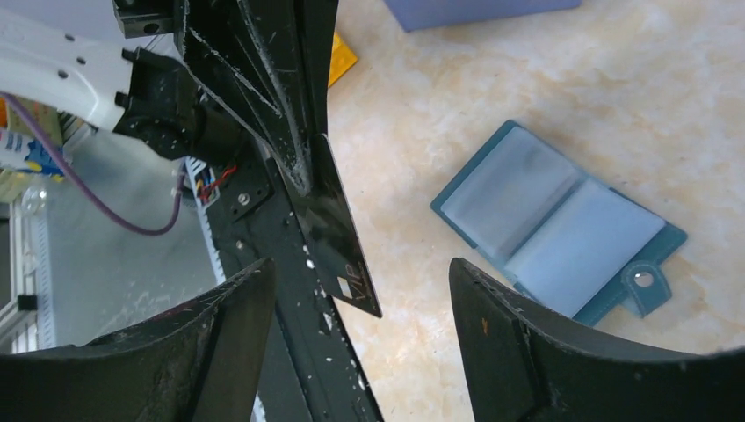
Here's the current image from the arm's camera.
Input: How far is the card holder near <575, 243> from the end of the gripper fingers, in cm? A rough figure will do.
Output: 20 centimeters
